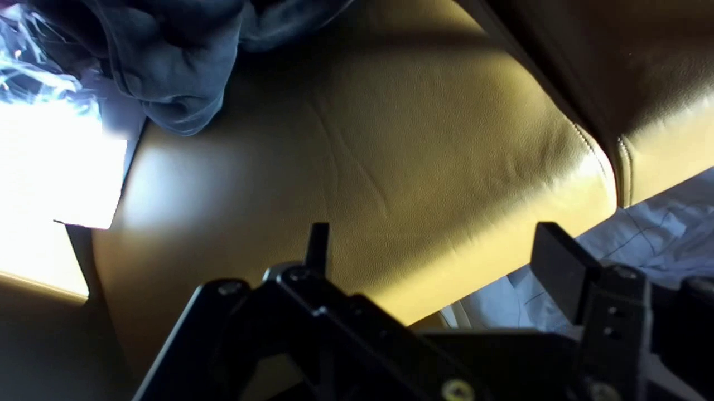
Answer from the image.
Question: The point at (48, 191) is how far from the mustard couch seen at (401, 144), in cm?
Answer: 41.1 cm

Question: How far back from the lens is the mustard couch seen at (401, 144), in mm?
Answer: 386 mm

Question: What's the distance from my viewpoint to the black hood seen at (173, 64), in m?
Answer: 0.401 m

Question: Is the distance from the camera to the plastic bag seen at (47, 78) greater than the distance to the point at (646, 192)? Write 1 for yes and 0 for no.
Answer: 1

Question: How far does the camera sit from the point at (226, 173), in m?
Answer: 0.461 m

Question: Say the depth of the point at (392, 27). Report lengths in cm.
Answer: 39.9 cm

